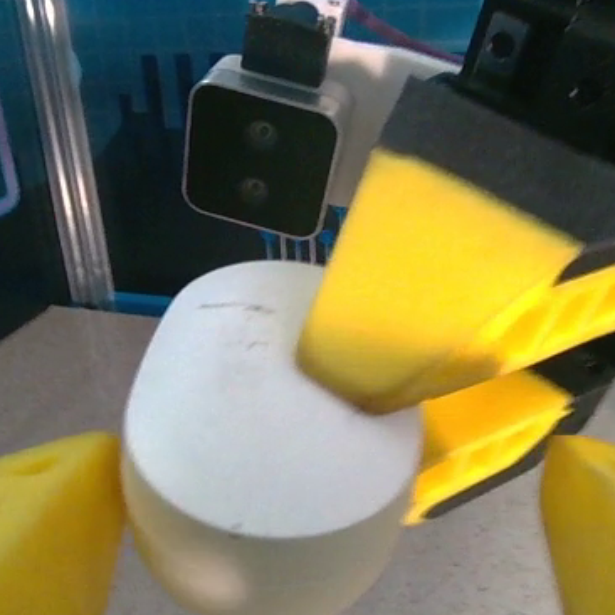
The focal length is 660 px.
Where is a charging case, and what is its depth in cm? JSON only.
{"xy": [256, 469], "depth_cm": 7.9}
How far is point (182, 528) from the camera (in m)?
0.07
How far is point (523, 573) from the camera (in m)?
0.41
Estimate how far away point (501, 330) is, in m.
0.09
